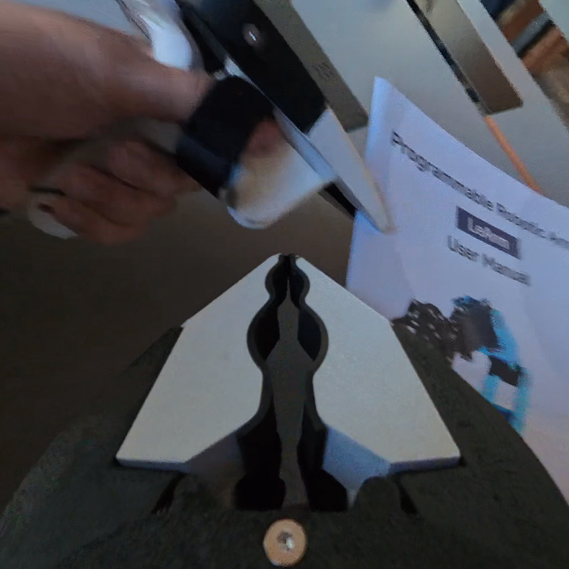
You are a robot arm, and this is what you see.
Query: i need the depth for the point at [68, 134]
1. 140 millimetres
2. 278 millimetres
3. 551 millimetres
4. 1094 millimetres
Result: 1
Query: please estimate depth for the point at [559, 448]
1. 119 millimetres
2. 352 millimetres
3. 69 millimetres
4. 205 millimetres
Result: 4
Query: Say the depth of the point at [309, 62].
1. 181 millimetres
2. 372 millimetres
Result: 2
